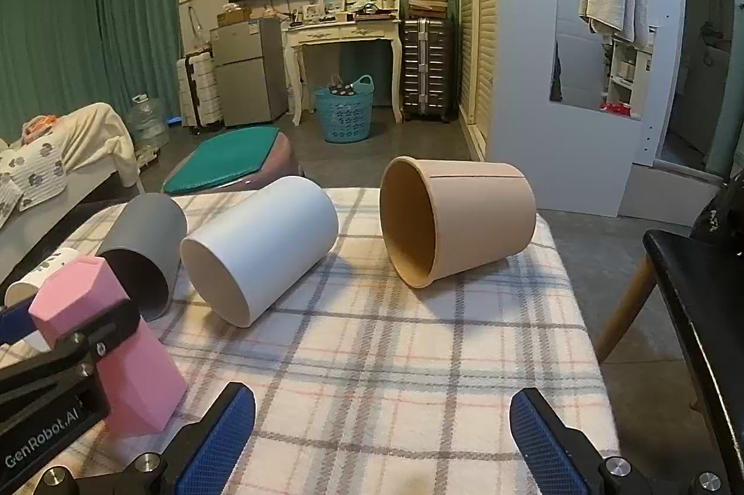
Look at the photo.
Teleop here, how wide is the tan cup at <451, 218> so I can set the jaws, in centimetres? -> 7.4 cm
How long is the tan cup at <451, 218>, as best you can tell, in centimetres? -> 11.5 cm
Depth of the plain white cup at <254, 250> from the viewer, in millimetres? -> 207 mm
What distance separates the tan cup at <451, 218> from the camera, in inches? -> 8.2 in
